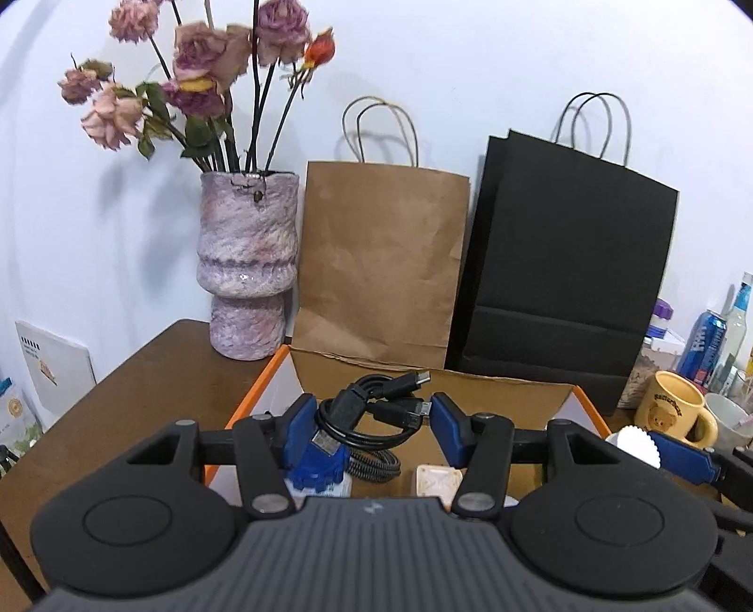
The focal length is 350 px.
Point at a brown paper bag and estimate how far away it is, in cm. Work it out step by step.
Position in the image: (382, 230)
Endpoints: (304, 219), (462, 240)
Span in pixels = √((462 - 304)² + (240 - 219)²) = 159 px
Actual span ≈ 20.4 cm
Depth = focal length × actual span / span in pixels = 350 × 20.4 / 159 = 44.9 cm
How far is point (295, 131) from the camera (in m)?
0.44
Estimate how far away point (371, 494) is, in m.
0.28
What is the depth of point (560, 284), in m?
0.37
